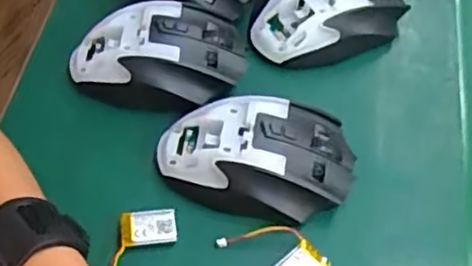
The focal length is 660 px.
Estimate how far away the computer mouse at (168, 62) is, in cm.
43.9
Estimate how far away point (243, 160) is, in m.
0.378
